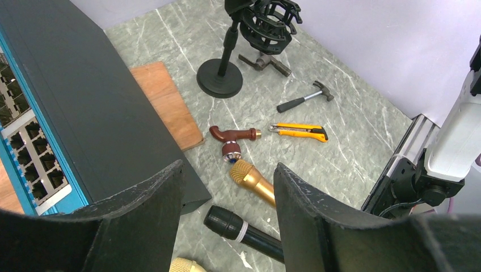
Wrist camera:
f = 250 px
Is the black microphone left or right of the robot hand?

left

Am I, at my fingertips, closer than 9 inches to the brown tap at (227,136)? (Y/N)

N

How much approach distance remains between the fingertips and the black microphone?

about 2.7 inches

